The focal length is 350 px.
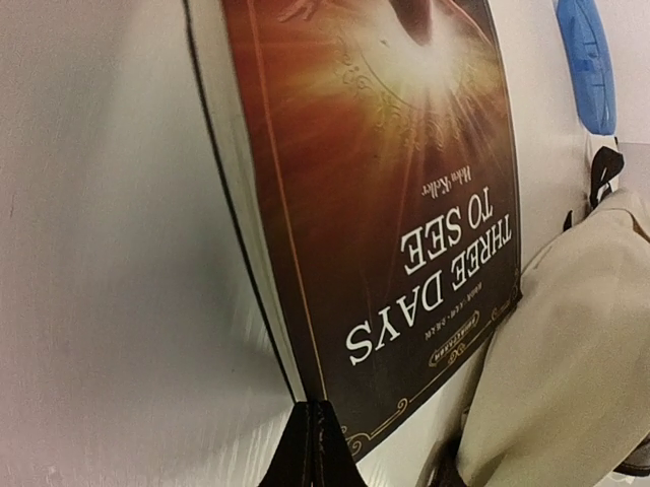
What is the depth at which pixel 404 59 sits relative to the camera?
9.6 centimetres

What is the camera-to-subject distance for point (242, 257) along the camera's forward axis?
0.284ft

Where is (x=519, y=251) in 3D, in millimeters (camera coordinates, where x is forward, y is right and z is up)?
(166, 110, -7)

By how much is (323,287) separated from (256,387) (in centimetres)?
3.7

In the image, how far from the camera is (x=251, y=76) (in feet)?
0.229

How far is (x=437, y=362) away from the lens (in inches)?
4.98

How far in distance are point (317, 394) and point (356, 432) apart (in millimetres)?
29

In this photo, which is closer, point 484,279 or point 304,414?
point 304,414

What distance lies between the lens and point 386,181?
0.096m

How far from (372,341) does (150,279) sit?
6.5 centimetres

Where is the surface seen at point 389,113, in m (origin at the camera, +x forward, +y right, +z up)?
(0.094, 0.021, 0.036)

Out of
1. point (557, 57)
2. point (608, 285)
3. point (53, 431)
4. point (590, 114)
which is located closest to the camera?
point (53, 431)

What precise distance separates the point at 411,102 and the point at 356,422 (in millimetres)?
104

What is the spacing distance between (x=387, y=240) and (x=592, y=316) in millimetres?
134

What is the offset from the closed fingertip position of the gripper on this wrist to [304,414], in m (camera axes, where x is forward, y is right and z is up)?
(-0.011, -0.004, 0.005)

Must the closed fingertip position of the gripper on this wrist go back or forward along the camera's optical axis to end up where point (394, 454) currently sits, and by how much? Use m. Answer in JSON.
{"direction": "forward", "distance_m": 0.050}

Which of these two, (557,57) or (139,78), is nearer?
(139,78)

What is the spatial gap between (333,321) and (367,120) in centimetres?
5.5

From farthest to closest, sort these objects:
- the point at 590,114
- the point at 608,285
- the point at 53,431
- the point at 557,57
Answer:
1. the point at 590,114
2. the point at 557,57
3. the point at 608,285
4. the point at 53,431

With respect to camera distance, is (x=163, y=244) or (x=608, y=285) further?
(x=608, y=285)

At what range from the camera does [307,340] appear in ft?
0.285

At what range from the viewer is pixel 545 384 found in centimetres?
13.8

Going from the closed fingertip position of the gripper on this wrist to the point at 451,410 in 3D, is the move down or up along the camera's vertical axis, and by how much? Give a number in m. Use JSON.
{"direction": "down", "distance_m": 0.046}

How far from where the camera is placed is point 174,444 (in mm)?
80

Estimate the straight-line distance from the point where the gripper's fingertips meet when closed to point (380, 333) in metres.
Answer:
0.031

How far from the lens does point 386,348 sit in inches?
4.13

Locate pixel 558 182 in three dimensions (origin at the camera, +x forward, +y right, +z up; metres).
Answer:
(0.229, 0.194, 0.044)
